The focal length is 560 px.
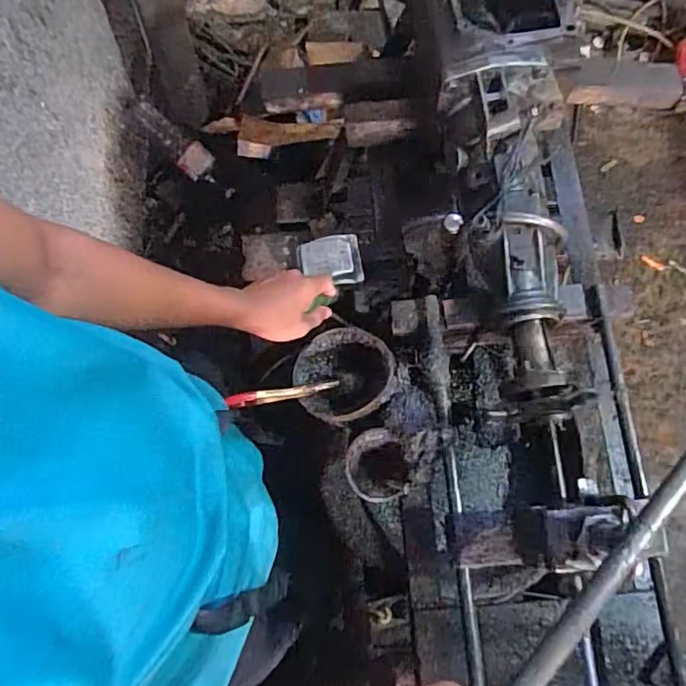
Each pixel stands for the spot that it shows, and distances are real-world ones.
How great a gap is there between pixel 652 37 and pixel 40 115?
158.5 centimetres

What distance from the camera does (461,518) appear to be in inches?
23.89

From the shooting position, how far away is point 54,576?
28.9 cm

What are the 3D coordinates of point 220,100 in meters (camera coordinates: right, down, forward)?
(-0.366, -0.726, 1.678)

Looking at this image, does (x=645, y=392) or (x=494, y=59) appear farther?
(x=645, y=392)

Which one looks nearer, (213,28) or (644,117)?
(644,117)

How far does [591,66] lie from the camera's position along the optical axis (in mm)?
922

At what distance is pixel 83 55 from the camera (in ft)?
4.115

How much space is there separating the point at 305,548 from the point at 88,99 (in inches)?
44.86

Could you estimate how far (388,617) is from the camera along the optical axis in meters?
1.177

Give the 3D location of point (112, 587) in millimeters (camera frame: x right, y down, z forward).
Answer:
(-135, 143, 328)

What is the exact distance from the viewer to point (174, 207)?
1.543m

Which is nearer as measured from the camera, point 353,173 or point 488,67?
point 488,67

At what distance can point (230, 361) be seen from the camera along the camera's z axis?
4.364ft

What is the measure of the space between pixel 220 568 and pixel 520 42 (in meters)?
0.658

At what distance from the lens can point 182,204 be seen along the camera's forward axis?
1.546 m

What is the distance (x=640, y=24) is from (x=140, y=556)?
1.855m

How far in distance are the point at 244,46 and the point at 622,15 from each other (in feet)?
3.614

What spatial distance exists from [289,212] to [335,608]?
0.886 meters

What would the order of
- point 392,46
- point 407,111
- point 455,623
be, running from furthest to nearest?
point 392,46 > point 407,111 > point 455,623

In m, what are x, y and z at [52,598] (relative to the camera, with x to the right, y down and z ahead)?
(-0.149, 0.131, 0.288)

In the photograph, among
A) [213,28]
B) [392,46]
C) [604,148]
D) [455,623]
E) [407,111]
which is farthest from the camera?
[213,28]

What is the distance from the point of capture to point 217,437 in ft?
1.469
